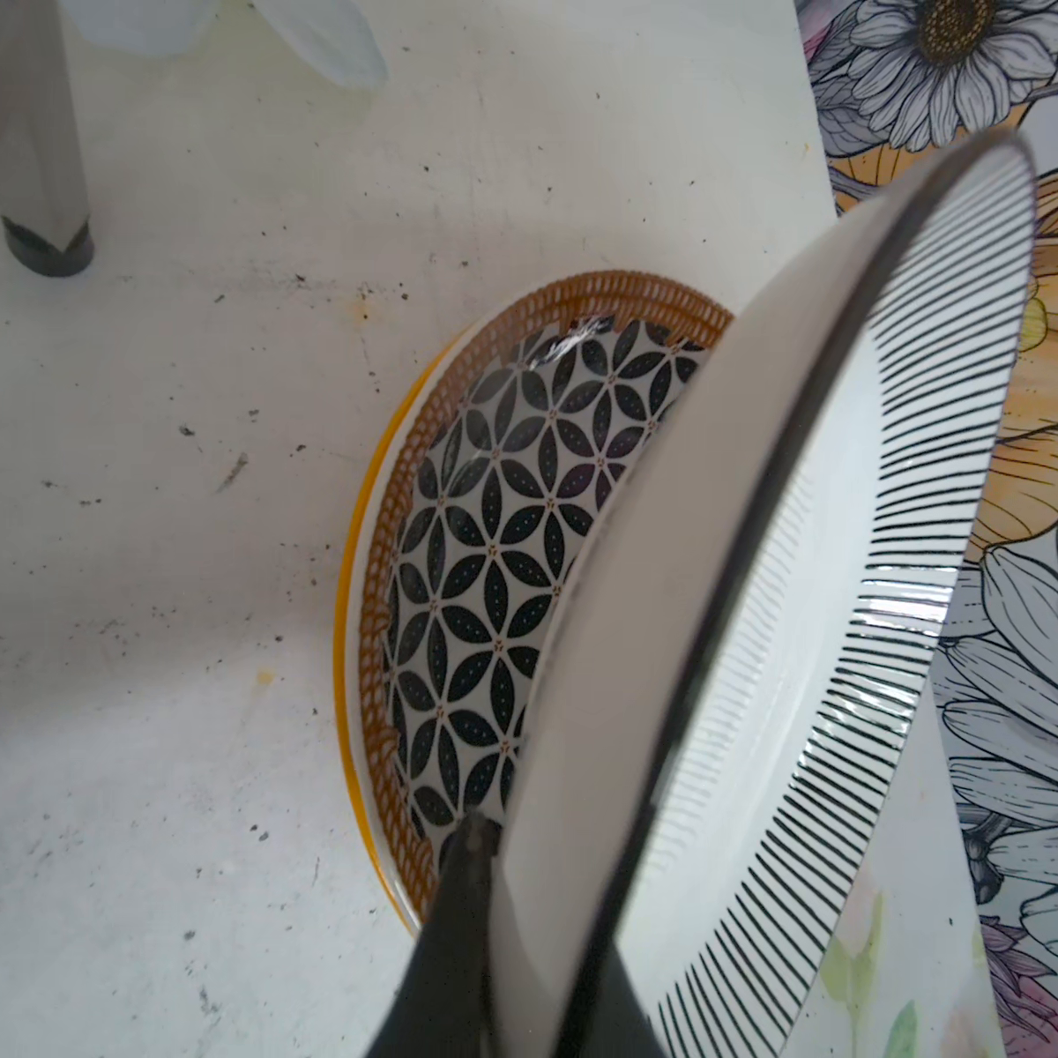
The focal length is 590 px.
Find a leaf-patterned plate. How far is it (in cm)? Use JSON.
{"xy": [452, 487], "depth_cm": 15.0}
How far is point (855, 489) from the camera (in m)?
0.161
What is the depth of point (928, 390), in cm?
14.6
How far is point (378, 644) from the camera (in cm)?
13.1
